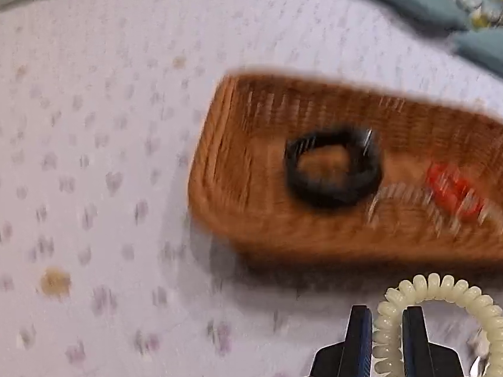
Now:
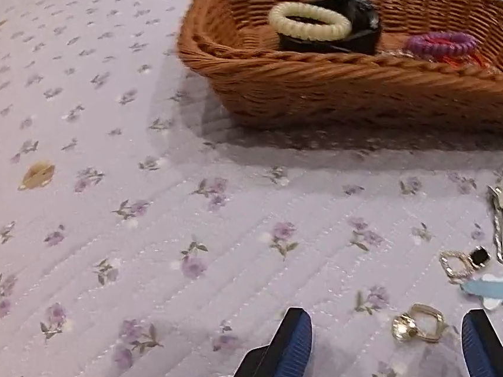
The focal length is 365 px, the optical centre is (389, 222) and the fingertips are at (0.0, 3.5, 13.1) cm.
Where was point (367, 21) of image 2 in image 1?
[371, 166]
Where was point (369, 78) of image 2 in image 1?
[366, 252]
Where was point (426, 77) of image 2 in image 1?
[420, 252]
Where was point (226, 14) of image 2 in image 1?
[237, 134]
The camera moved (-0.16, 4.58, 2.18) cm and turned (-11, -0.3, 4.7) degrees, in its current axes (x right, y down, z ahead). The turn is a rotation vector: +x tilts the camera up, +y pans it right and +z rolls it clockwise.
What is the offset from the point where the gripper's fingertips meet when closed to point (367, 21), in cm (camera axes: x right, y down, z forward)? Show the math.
Same point in image 1: (371, 166)
Lens distortion: too large to triangulate
Estimated depth ~ 21.0 cm
Right of the camera ~ -1.4 cm
Down from the camera ~ -13.0 cm
Offset = (right, down, depth) - fingertips = (-1.4, -13.0, 21.0) - (0.0, 3.5, 13.1) = (-1.4, -16.5, 7.9) cm
Between the fingers? no
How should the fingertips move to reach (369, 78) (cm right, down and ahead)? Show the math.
Same point in image 1: (366, 252)
Lens distortion: too large to triangulate
Estimated depth ~ 15.4 cm
Right of the camera ~ -0.9 cm
Down from the camera ~ -6.4 cm
Offset = (right, down, depth) - fingertips = (-0.9, -6.4, 15.4) - (0.0, 3.5, 13.1) = (-0.9, -9.9, 2.3) cm
Between the fingers? no
